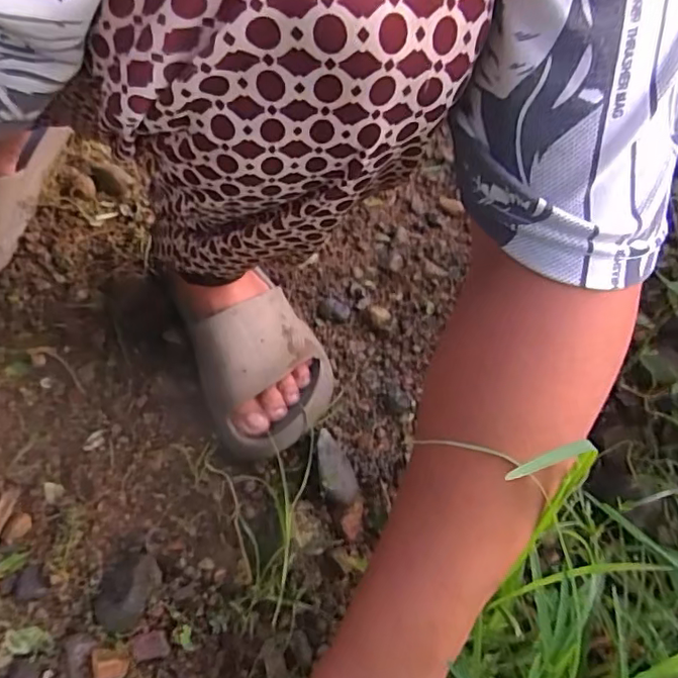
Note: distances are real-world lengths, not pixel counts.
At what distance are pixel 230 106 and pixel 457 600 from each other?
23.2 cm

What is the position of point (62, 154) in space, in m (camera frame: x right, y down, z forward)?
(-0.313, -0.209, 0.648)

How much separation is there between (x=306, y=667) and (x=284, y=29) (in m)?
0.407

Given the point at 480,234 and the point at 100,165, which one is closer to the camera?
the point at 480,234

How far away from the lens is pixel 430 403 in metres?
0.290

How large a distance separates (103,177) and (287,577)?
1.555ft

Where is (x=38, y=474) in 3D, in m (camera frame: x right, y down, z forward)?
(-0.249, 0.112, 0.486)

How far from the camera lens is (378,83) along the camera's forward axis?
0.183 metres

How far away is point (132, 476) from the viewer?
0.485 meters

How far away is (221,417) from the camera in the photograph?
19.59 inches

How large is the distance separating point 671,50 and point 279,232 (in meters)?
0.173

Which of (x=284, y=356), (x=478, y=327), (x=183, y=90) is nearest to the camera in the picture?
(x=183, y=90)

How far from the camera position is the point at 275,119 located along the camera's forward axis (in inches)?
7.75

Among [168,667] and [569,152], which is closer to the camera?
[569,152]

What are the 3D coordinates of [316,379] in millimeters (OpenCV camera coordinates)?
(-19, 34, 503)

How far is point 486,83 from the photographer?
20.6cm

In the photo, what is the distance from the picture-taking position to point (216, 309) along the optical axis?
49.5cm

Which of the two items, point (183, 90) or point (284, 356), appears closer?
point (183, 90)

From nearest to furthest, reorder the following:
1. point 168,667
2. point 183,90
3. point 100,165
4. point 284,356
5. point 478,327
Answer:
1. point 183,90
2. point 478,327
3. point 168,667
4. point 284,356
5. point 100,165

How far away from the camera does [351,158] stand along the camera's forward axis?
21.5 cm

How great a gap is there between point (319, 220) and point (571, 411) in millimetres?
141

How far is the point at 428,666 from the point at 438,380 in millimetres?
133

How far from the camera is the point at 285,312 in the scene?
52.3 cm
